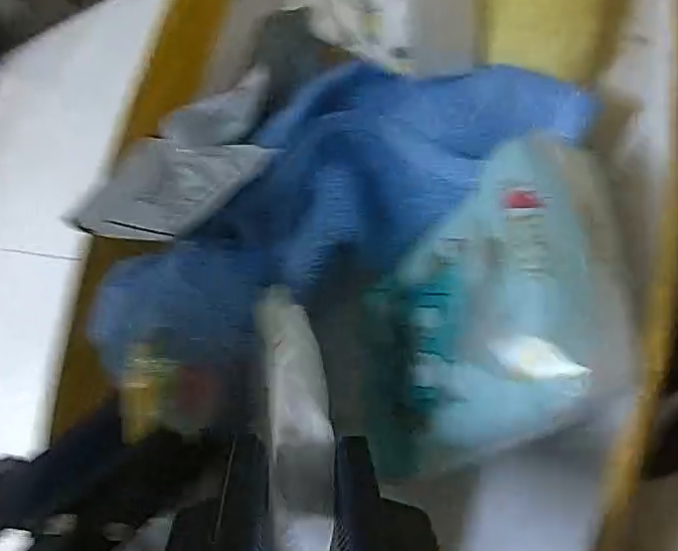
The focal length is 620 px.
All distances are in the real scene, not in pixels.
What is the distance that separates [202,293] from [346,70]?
0.074m

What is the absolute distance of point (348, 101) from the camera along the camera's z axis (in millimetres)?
172

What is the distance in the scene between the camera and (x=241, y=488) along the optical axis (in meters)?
0.099

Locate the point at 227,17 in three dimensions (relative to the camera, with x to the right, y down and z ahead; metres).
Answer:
(-0.045, -0.109, 0.243)

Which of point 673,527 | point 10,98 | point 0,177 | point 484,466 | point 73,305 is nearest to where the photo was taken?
point 673,527

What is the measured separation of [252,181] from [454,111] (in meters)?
0.059

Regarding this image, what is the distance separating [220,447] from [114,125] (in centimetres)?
128.1

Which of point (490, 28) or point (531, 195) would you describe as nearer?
point (531, 195)

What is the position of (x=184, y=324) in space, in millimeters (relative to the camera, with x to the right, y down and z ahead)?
(-42, 13, 167)

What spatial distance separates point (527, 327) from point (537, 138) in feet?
0.125

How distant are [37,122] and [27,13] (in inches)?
19.85

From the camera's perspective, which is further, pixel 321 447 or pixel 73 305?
pixel 73 305

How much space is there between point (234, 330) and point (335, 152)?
0.187 feet

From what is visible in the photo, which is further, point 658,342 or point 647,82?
point 647,82

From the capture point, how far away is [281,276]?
0.168 meters

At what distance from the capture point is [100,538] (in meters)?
0.122

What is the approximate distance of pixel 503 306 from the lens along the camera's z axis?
105mm

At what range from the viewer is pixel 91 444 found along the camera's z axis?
0.499 ft

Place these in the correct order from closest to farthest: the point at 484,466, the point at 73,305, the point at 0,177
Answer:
the point at 484,466, the point at 73,305, the point at 0,177

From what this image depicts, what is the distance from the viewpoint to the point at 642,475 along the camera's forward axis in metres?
0.128

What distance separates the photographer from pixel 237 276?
17.2 centimetres

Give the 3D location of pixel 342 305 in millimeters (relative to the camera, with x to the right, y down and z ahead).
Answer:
(1, 8, 167)

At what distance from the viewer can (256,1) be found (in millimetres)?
250
